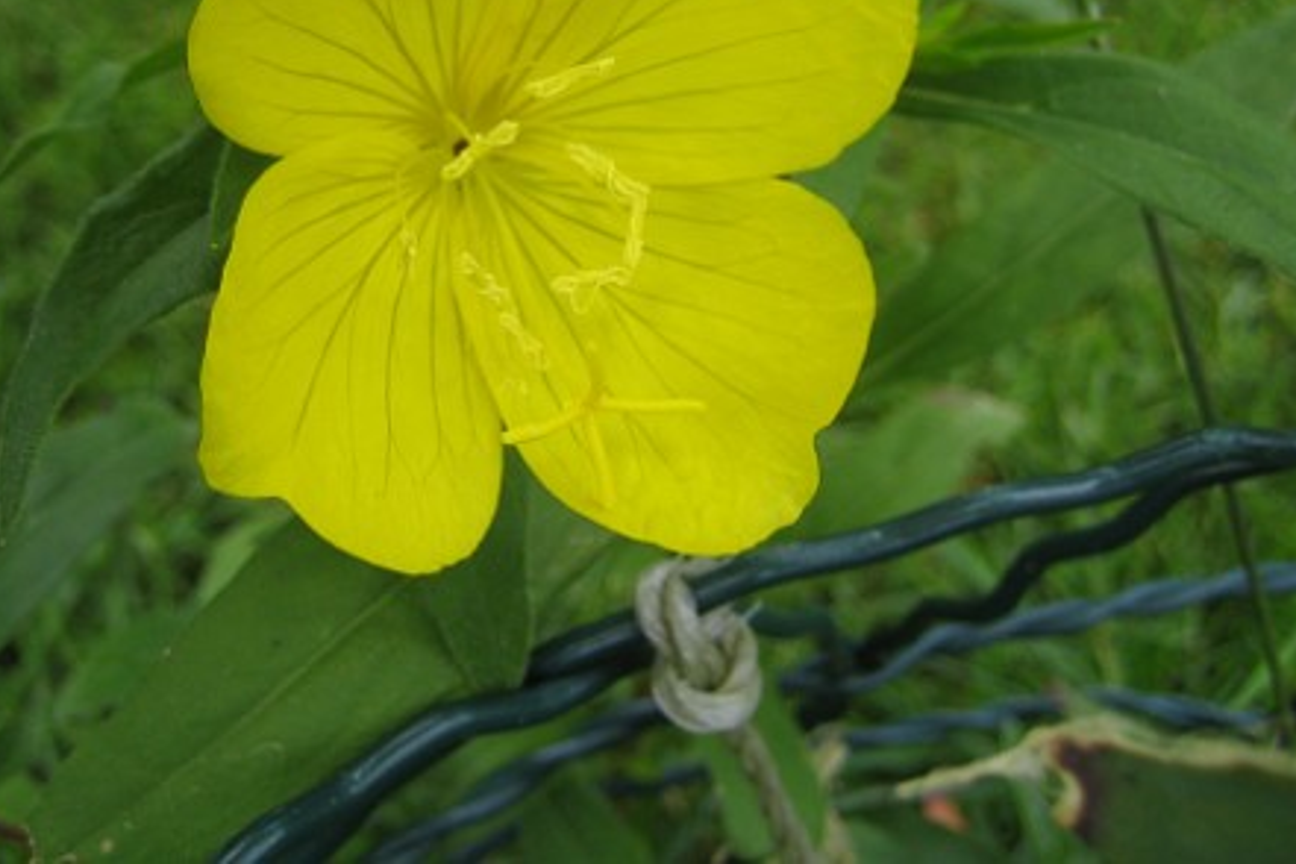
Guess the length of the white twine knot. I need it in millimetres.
13 millimetres
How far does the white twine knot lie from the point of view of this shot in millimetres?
213 millimetres
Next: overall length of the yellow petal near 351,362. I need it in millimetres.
29 millimetres
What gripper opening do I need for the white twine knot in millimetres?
8 millimetres
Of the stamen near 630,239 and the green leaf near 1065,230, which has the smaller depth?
The stamen
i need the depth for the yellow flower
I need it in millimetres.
217 millimetres
